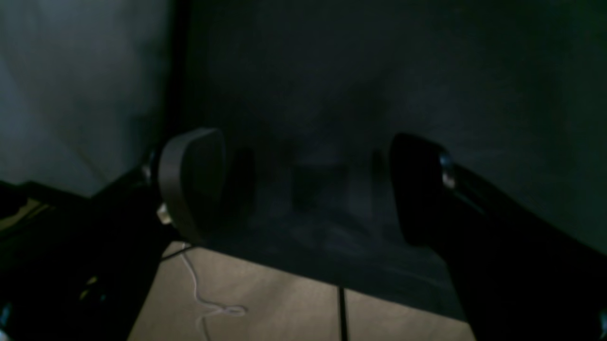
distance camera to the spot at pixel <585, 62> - 5.6 in
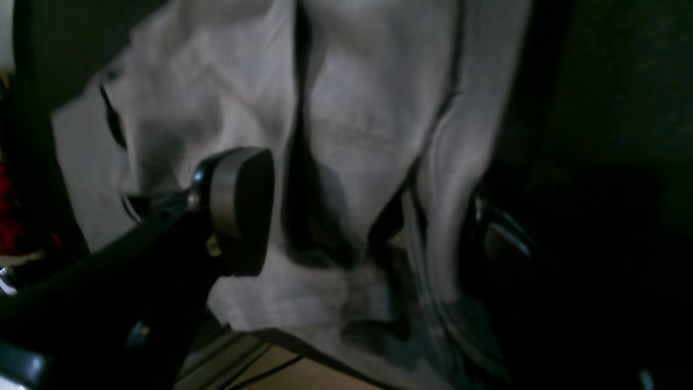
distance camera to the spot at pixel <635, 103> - 2.5 in
